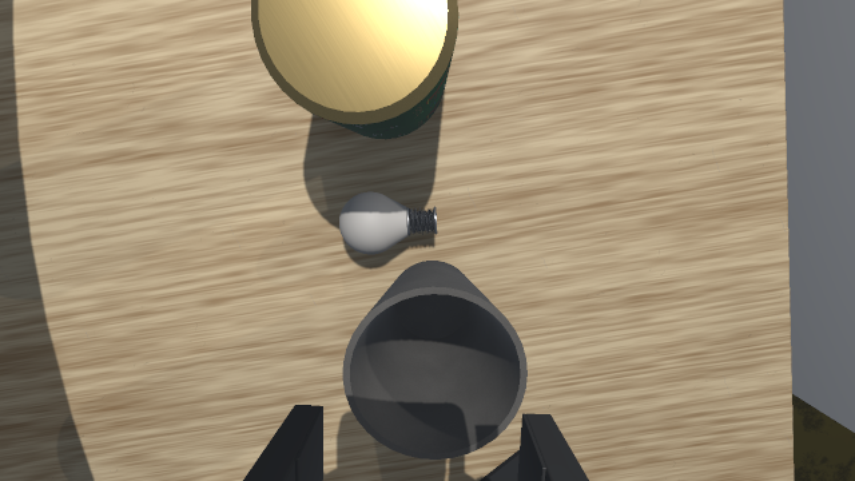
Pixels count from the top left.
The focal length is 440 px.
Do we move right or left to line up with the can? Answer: left
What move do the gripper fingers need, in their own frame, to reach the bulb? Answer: 2.5 centimeters left, then 4.7 centimeters up, then 13.1 centimeters forward
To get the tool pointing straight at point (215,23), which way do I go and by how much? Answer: 12.3 centimeters left, then 15.9 centimeters up
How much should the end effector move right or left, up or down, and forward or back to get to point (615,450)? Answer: 12.9 centimeters right, then 11.5 centimeters down, then 17.1 centimeters forward
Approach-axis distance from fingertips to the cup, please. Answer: approx. 13.2 centimeters
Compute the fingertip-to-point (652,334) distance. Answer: approx. 22.6 centimeters
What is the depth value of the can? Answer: approx. 15.7 centimeters
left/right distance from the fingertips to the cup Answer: 0.5 centimeters right
